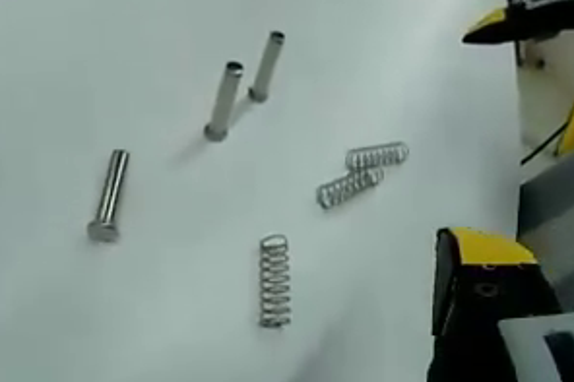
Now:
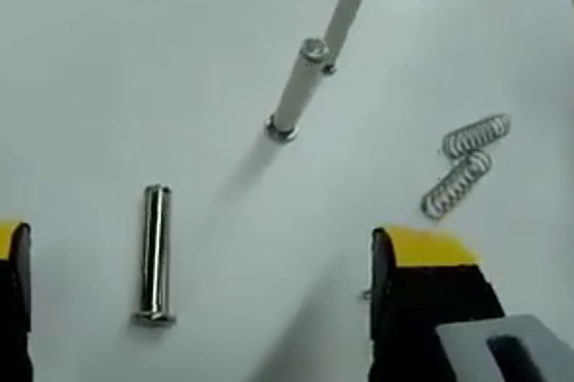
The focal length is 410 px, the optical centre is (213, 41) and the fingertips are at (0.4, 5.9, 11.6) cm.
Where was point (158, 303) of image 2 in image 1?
[111, 219]
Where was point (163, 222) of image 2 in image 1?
[123, 172]
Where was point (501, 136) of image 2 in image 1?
[401, 160]
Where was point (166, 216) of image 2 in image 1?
[125, 169]
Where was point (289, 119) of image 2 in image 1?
[220, 123]
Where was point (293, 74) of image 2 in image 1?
[221, 88]
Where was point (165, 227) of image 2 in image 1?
[122, 176]
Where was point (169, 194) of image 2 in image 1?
[129, 157]
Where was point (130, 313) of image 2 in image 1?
[89, 225]
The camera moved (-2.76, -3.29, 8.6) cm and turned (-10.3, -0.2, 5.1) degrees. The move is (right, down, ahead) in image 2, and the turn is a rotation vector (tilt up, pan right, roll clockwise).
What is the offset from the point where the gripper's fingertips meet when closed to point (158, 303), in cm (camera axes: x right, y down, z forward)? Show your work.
Match in image 1: (111, 219)
Lens distortion: too large to triangulate
Depth ≈ 12.4 cm
Right of the camera ≈ -2.0 cm
Down from the camera ≈ 9.3 cm
From the fingertips = (right, down, depth) − fingertips = (-2.0, 9.3, 12.4) − (0.4, 5.9, 11.6) = (-2.4, 3.4, 0.8) cm
Between the fingers? no
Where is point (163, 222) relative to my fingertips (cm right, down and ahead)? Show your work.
Match in image 1: (123, 172)
Lens distortion: noticeable, but triangulation still works here
Without the rotation = (123, 172) rotated by (10.3, 0.2, -5.1) degrees = (136, 101)
Disparity in y = 101 − 222 = -121 px
Pixels from centre = 101 − 41 = 60 px
Depth = (focal length × move down − pixels from centre × move ahead) / disparity = (410 × (-3.29) − 60 × 8.6) / (-121) = (-1348.9 − 516) / (-121) = -1864.9 / (-121) = 15.4 cm
Right of the camera ≈ -2.0 cm
Down from the camera ≈ 7.3 cm
From the fingertips = (right, down, depth) − fingertips = (-2.0, 7.3, 15.4) − (0.4, 5.9, 11.6) = (-2.4, 1.4, 3.8) cm
Between the fingers? no
